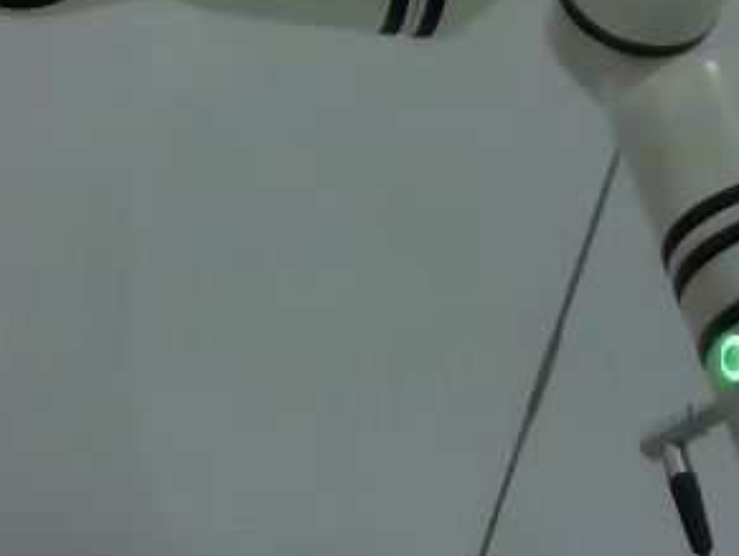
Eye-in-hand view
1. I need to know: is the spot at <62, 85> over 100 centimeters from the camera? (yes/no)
No
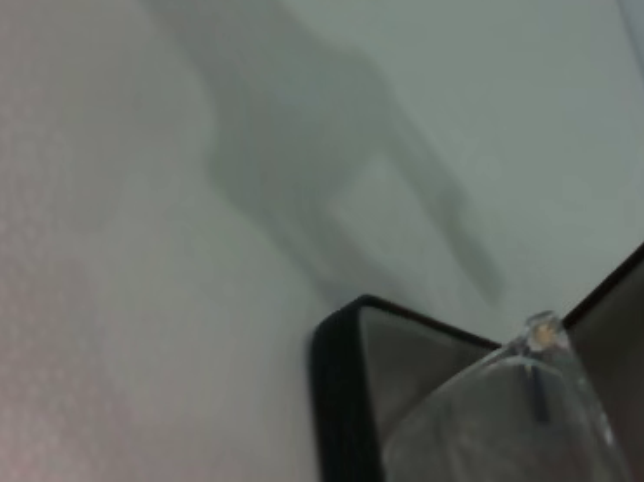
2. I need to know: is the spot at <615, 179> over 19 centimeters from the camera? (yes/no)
Yes
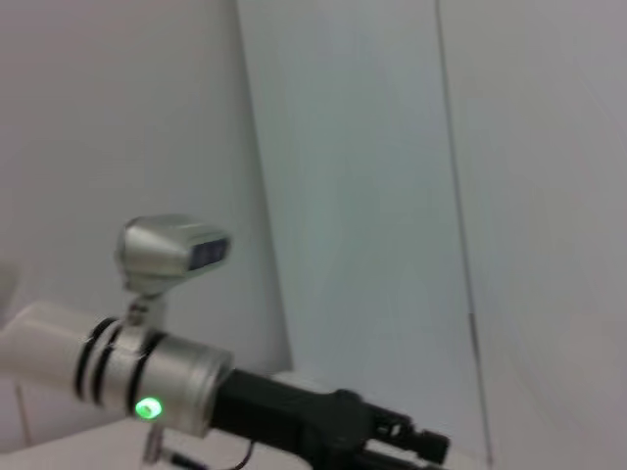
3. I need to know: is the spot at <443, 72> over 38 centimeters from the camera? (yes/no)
Yes
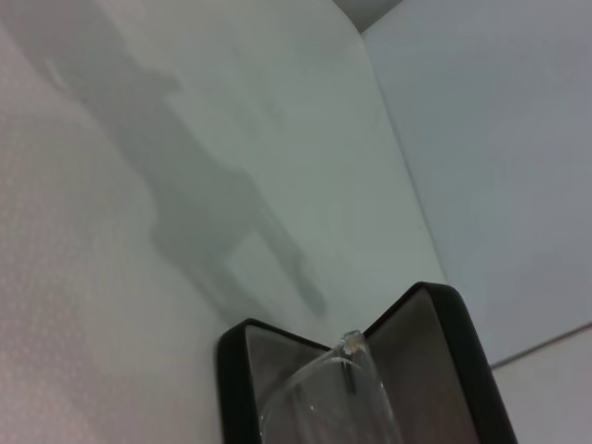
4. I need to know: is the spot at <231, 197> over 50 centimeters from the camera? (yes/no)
No
